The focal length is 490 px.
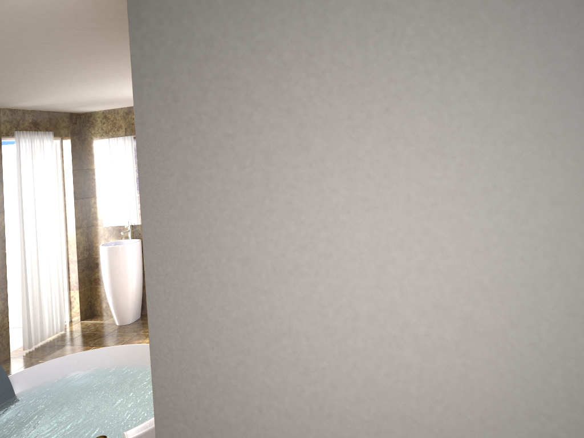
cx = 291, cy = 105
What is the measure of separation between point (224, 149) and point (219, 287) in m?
0.42

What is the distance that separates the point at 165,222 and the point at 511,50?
3.79ft

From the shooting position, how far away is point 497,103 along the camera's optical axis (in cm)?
133

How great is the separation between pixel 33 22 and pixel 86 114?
4.13 meters

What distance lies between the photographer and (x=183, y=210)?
5.15ft

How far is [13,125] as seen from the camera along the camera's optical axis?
17.2 feet

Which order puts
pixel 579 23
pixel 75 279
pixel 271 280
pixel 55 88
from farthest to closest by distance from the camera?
pixel 75 279
pixel 55 88
pixel 271 280
pixel 579 23

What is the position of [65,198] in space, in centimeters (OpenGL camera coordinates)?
(-276, -114, -601)

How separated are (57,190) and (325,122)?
5.52 m

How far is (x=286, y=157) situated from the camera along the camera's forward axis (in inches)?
58.3

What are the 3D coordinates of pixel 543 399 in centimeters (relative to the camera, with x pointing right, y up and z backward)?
(64, -75, -125)

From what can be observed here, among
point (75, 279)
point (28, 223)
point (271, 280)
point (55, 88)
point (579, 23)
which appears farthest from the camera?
point (75, 279)

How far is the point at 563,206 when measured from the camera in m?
1.27

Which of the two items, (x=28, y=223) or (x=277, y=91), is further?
(x=28, y=223)

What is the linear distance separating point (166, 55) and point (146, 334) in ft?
14.9

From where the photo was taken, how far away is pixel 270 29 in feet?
4.99

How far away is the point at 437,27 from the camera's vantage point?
138 centimetres

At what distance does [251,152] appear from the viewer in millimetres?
1514

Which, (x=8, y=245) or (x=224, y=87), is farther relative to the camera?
(x=8, y=245)

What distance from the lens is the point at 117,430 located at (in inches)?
126

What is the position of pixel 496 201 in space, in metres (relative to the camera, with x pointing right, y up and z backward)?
(0.54, -0.26, -1.31)

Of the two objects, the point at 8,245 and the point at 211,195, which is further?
the point at 8,245

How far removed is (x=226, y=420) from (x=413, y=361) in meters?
0.60
